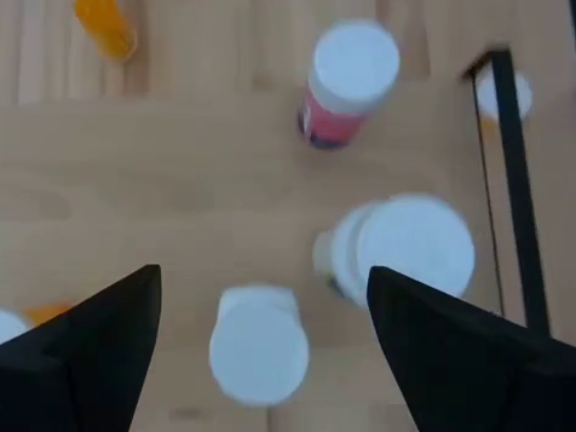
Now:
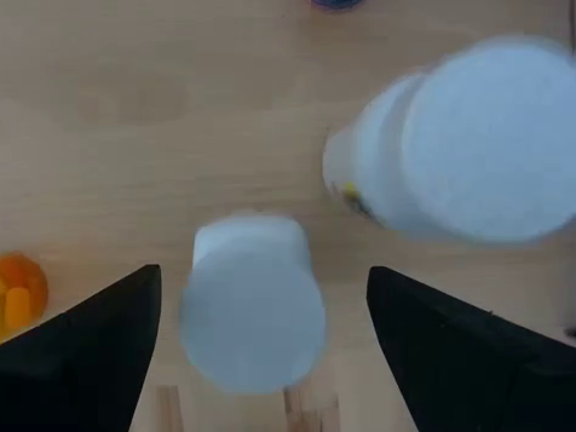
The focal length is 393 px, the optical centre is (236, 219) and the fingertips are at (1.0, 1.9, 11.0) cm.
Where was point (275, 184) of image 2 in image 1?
[277, 266]
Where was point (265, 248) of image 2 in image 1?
[268, 306]
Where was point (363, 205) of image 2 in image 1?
[339, 288]
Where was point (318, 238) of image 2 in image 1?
[307, 310]
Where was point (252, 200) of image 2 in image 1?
[258, 277]
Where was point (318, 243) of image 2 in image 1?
[307, 314]
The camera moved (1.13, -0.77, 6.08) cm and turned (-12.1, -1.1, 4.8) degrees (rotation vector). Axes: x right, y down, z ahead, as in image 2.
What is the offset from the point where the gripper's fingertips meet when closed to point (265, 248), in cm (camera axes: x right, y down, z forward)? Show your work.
In image 1: (268, 306)
Lens distortion: small
With the camera's turn undone = (268, 306) rotated by (12.1, 1.1, -4.8) degrees = (278, 219)
Disparity in y = 219 - 248 = -29 px
Pixels from centre = 219 - 219 = 0 px
Depth = (focal length * move down - pixels from centre * move ahead) / disparity = (393 * (-0.77) - 0 * 6.08) / (-29) = (-302.61 - 0) / (-29) = -302.61 / (-29) = 10.4 cm
Right of the camera = (x - centre x) * depth / focal length = (265 - 236) * 10.4 / 393 = 0.8 cm
Down from the camera = (y - centre y) * depth / focal length = (248 - 219) * 10.4 / 393 = 0.8 cm
From the fingertips = (right, down, depth) - fingertips = (0.8, 0.8, 10.4) - (1.0, 1.9, 11.0) = (-0.2, -1.1, -0.6) cm
Between the fingers? maybe
